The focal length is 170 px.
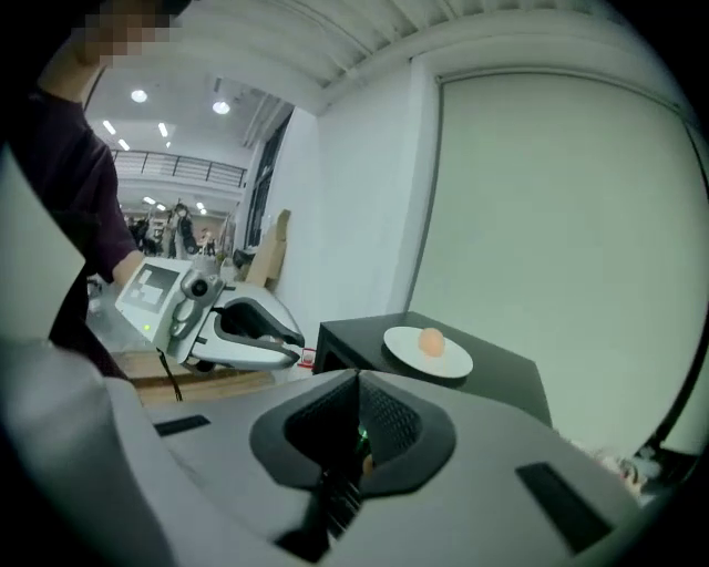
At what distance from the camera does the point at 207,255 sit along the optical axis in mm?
4670

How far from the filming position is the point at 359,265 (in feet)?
3.005

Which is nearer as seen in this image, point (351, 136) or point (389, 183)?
point (389, 183)

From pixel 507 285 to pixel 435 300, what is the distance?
0.340 metres

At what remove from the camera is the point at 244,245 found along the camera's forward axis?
482.9 cm

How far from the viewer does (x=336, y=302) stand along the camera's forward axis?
1.050 m

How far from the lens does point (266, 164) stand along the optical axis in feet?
12.352

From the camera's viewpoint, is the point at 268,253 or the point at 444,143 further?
the point at 268,253

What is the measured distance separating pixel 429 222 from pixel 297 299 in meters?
1.184

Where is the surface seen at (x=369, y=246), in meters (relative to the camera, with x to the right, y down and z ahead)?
(0.059, -0.204, 0.866)

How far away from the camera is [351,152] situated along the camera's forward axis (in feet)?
3.200

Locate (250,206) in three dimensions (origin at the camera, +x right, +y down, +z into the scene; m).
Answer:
(-3.387, -2.483, 4.474)

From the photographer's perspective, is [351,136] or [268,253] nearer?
[351,136]

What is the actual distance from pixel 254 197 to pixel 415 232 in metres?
5.462

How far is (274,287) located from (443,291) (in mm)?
1746

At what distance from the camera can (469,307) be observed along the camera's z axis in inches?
26.96

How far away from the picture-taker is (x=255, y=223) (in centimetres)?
390.4

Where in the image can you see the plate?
(425, 360)
